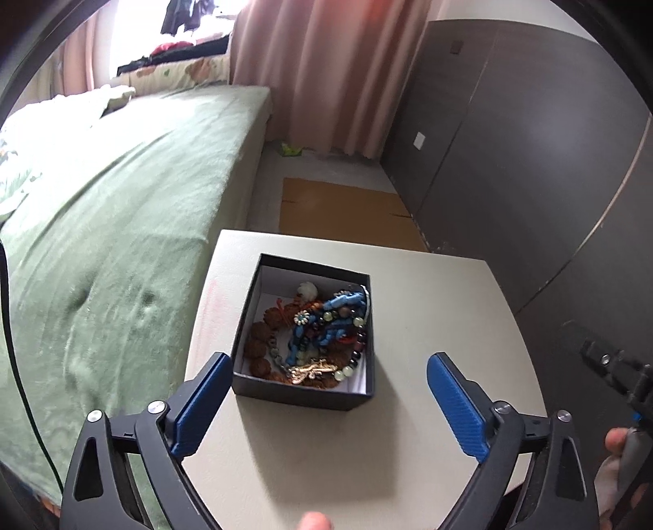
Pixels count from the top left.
### Please verify whether the lens is less than 2100 mm from pixel [315, 138]. Format: JSON
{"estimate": true}

### nearer the camera? pixel [308, 377] or pixel [198, 202]
Format: JSON
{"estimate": "pixel [308, 377]"}

### How big is the depth gap between pixel [326, 78] and pixel [321, 295] (mm)? Format: JSON
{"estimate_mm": 808}

### Out of pixel [331, 314] and pixel [254, 201], which is closer in? Format: JSON
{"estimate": "pixel [331, 314]"}

### Please compute the straight-line distance between pixel [198, 202] and pixel [315, 138]. (Unit: mm) Format: JSON
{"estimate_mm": 1283}

### Can you measure pixel [331, 314] to pixel [326, 78] (mm)? Format: JSON
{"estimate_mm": 1431}

